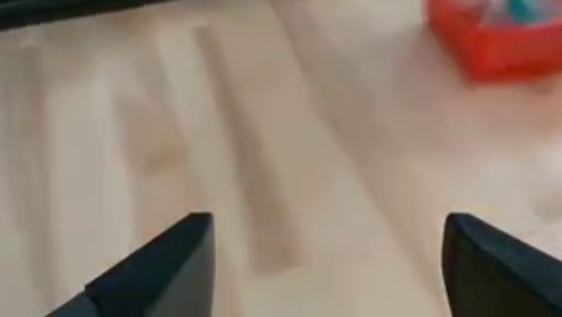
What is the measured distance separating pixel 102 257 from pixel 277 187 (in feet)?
0.352

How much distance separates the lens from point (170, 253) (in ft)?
0.289

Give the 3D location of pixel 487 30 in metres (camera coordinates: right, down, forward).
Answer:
(0.134, -0.083, 0.386)

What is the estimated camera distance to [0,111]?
412 mm

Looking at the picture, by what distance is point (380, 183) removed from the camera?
36.4 cm

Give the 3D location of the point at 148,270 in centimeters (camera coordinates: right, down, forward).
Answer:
(-1.8, 1.5, 8.3)

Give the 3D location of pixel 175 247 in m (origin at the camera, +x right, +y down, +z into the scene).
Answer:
(-0.016, 0.013, 0.091)

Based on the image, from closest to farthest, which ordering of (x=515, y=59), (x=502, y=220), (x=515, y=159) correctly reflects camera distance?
1. (x=502, y=220)
2. (x=515, y=159)
3. (x=515, y=59)

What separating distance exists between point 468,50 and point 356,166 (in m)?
0.120

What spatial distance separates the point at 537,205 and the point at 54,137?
0.306m

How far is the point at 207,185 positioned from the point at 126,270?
28.2cm

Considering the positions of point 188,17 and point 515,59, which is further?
point 188,17

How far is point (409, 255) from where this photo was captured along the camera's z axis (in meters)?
0.329

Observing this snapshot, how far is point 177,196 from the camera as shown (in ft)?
1.177

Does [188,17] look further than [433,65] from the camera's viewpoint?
Yes

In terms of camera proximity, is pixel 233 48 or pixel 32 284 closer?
pixel 32 284

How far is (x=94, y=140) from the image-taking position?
0.392 m

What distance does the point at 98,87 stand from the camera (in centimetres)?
42.9

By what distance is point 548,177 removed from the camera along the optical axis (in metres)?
0.367

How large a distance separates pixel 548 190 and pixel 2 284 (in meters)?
0.314

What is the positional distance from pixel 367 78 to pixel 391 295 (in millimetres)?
177

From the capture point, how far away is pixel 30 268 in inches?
12.77

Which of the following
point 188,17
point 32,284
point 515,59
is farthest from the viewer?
point 188,17
